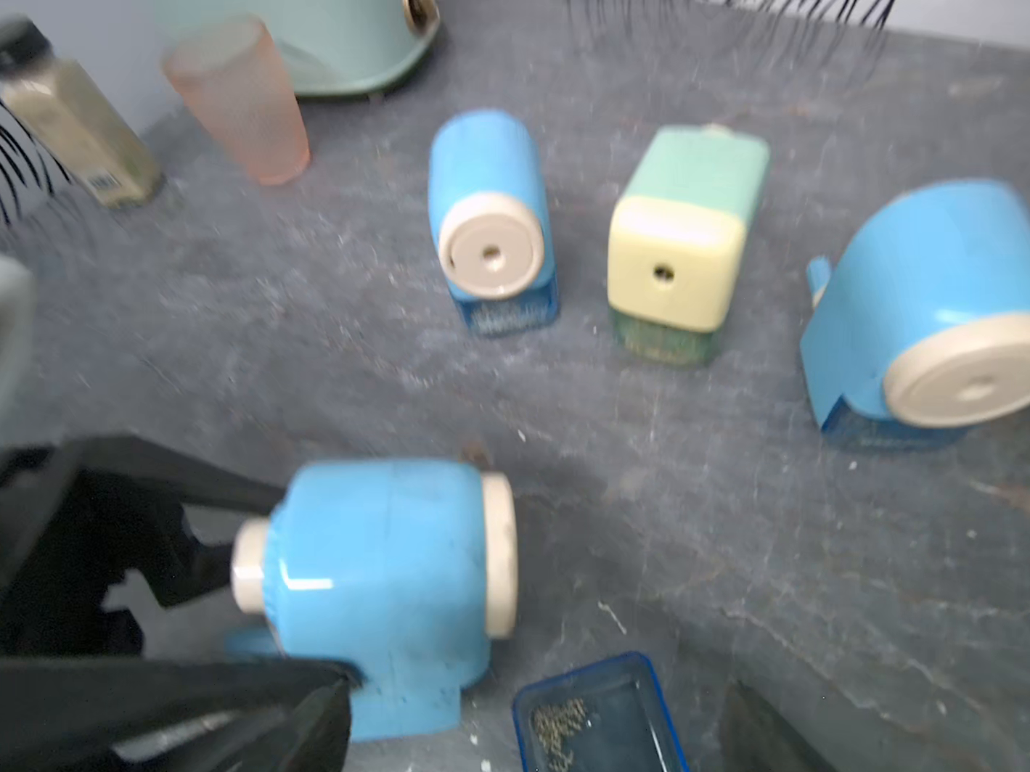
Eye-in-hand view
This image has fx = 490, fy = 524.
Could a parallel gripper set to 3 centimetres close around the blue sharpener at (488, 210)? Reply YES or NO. NO.
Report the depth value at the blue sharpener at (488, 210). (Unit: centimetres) It's 21 centimetres away.
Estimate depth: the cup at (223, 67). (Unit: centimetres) I'd say 31 centimetres.
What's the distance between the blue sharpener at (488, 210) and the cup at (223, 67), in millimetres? About 248 millimetres, straight-line.
